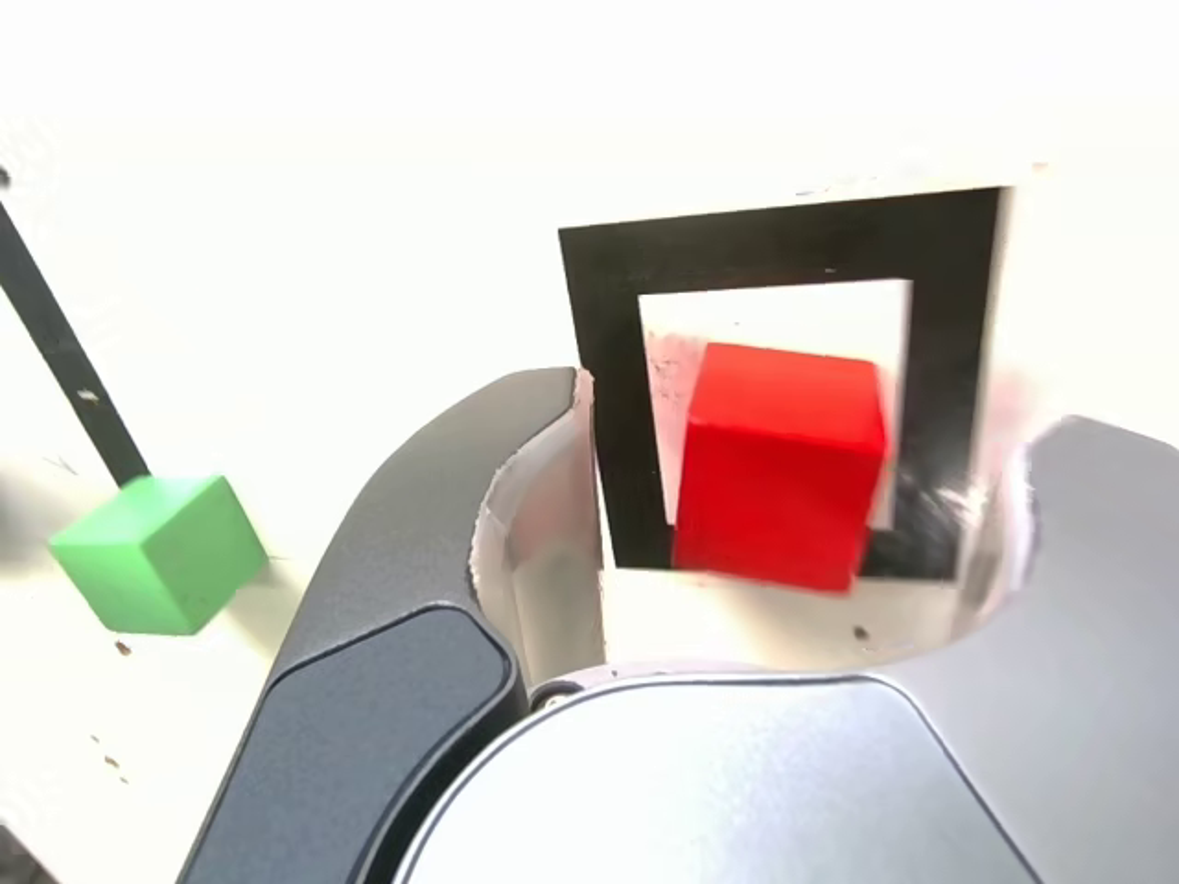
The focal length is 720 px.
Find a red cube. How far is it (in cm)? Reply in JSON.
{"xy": [778, 459], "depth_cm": 14.7}
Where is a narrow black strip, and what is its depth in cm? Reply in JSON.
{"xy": [65, 350], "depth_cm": 23.8}
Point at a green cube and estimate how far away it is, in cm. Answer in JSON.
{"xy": [159, 549], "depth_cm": 22.4}
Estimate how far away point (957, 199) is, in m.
0.149
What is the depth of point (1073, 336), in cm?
15.7
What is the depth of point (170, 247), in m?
0.205
